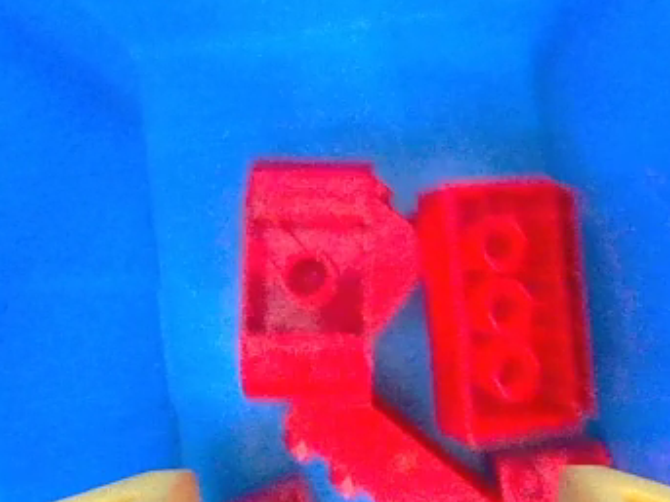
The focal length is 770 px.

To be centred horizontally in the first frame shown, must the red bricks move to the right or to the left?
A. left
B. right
A
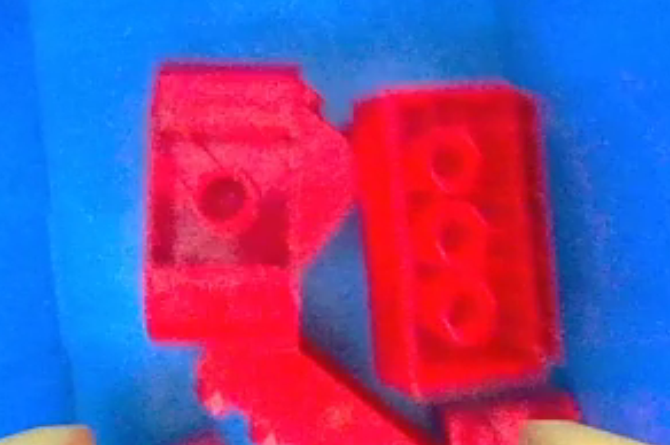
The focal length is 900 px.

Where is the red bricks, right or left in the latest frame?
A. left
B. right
B
